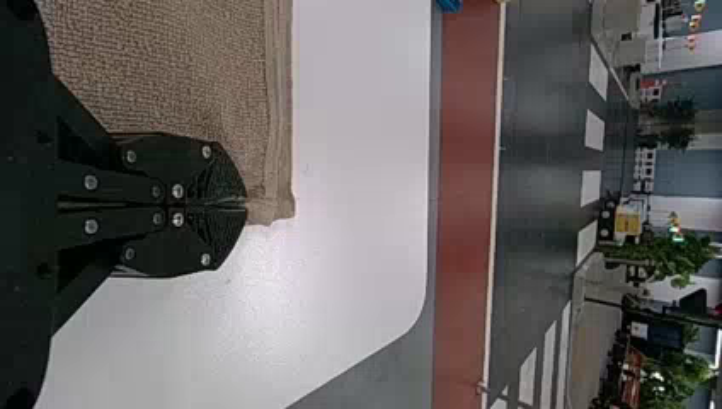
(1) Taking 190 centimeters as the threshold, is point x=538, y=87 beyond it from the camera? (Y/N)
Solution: Y
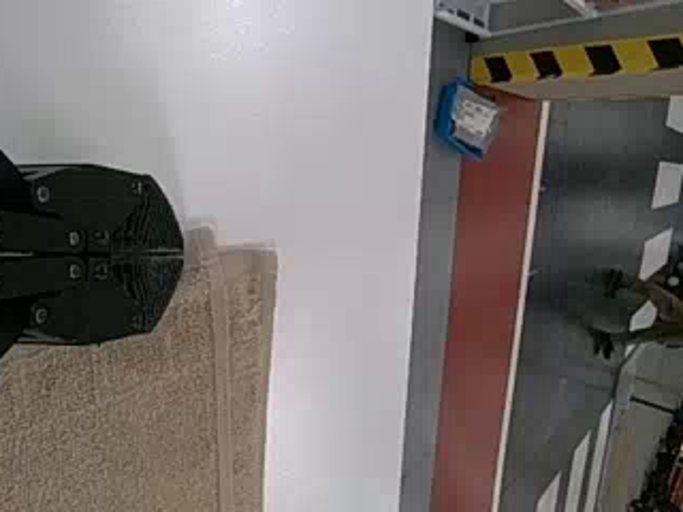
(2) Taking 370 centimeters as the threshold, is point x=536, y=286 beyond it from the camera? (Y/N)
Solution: N
